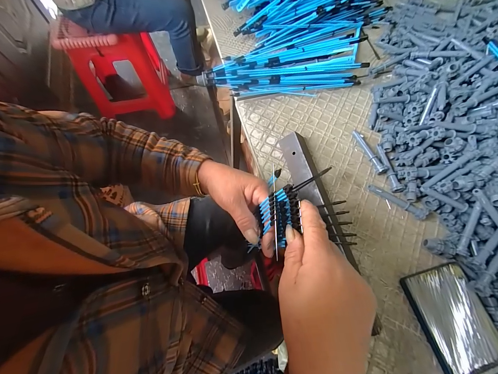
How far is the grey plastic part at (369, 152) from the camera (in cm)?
41.1
